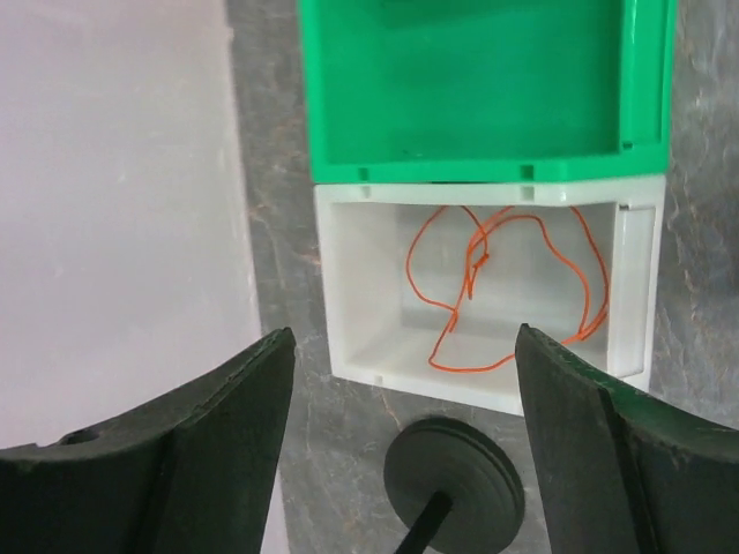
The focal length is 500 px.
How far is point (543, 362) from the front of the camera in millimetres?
120

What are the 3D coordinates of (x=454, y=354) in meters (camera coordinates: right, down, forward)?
(0.054, 0.049, 0.308)

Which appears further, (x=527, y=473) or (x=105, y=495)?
(x=527, y=473)

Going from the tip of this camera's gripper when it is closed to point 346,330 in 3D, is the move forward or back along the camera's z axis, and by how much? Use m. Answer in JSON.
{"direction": "forward", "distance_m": 0.170}

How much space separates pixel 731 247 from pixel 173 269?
371mm

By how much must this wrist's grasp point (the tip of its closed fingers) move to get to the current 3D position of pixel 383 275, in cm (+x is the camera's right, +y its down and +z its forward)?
(0.0, -2.1, 20.0)

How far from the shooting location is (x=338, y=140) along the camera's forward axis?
291 mm

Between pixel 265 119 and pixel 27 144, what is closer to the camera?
pixel 27 144

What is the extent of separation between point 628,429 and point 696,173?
0.770 ft

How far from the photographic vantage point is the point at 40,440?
326 mm

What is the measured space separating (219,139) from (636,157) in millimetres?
316

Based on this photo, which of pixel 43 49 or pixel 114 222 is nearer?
pixel 43 49

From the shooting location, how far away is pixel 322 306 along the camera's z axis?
0.415m

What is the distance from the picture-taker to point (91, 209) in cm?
33.8

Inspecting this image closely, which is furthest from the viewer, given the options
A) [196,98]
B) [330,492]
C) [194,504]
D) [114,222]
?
[330,492]

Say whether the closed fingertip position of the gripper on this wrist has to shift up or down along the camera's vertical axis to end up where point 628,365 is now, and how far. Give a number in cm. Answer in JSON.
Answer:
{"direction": "down", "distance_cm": 2.8}

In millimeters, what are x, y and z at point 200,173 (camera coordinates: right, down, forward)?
(-132, -81, 403)

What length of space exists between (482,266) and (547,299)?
48 millimetres

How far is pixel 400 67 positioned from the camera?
1.067 feet

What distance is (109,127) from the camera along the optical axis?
13.44 inches

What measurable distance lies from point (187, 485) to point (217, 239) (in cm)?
36.1

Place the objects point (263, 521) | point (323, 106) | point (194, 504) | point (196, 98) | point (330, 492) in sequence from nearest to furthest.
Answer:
point (194, 504)
point (263, 521)
point (323, 106)
point (196, 98)
point (330, 492)

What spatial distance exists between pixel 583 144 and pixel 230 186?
0.927 ft

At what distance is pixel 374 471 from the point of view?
1.408 feet

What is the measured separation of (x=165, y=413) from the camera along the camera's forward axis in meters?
0.090

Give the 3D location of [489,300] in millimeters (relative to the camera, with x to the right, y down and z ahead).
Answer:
(81, 16, 332)

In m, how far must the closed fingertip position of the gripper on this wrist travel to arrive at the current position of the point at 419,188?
0.124
